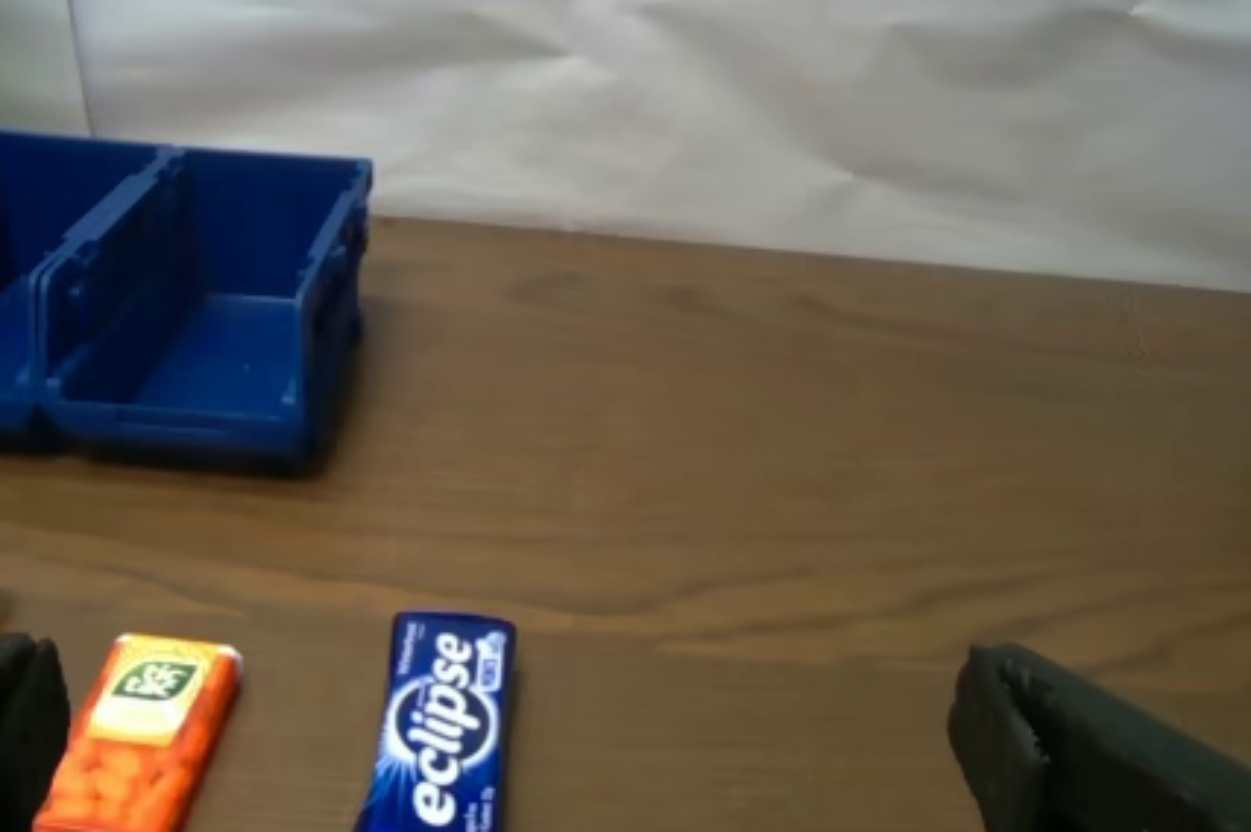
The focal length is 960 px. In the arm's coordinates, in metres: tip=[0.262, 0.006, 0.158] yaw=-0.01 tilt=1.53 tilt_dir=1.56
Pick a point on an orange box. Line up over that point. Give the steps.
Orange box: pixel (145, 736)
Where the gripper would land: below the picture
Offset right in the picture ≈ -0.092 m
Offset up in the picture ≈ 0.097 m
Picture right, in the arm's axes = (cos(yaw), sin(yaw)) = (cos(-0.01), sin(-0.01)) = (1.000, -0.010)
Picture up, in the arm's axes = (-sin(yaw), cos(yaw)) = (0.010, 1.000)
Move = offset right × picture right + offset up × picture up = -0.092 × (1.000, -0.010) + 0.097 × (0.010, 1.000) = (-0.091, 0.098) m
Goal = tip + move = (0.262, 0.006) + (-0.091, 0.098) = (0.171, 0.104) m
Distance to move = √((-0.091)² + 0.098²) = 0.134 m
Lined up before the move (within 0.02 m)? 0.134 ≥ 0.02, so no
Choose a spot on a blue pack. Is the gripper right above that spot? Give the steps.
Blue pack: pixel (429, 812)
Where the gripper would land: below the picture
Offset right in the picture ≈ -0.014 m
Offset up in the picture ≈ 0.079 m
Picture right, in the arm's axes = (cos(yaw), sin(yaw)) = (cos(-0.01), sin(-0.01)) = (1.000, -0.010)
Picture up, in the arm's axes = (-sin(yaw), cos(yaw)) = (0.010, 1.000)
Move = offset right × picture right + offset up × picture up = -0.014 × (1.000, -0.010) + 0.079 × (0.010, 1.000) = (-0.013, 0.079) m
Goal = tip + move = (0.262, 0.006) + (-0.013, 0.079) = (0.249, 0.085) m
Distance to move = √((-0.013)² + 0.079²) = 0.080 m
Lined up (within 0.02 m)? 0.080 ≥ 0.02, so no
